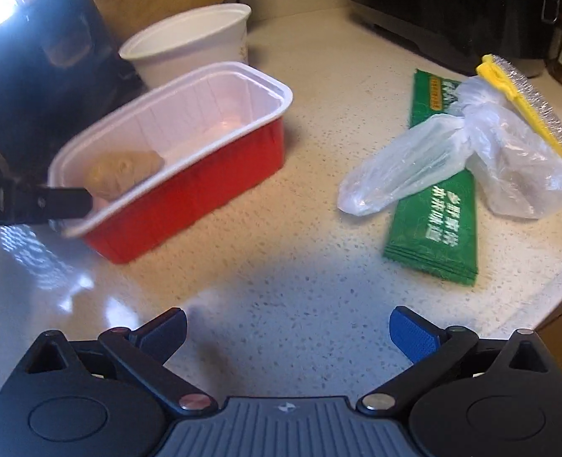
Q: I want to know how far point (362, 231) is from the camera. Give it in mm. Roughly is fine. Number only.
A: 192
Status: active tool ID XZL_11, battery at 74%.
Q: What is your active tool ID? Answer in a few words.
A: XZL_11
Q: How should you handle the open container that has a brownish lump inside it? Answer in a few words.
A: Keep it level, grip gently
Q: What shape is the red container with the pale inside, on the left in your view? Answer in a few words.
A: Rectangular with rounded corners
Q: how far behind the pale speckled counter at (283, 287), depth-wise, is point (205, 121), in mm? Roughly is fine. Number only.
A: 85
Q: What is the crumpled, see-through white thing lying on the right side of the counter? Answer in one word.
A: Bag
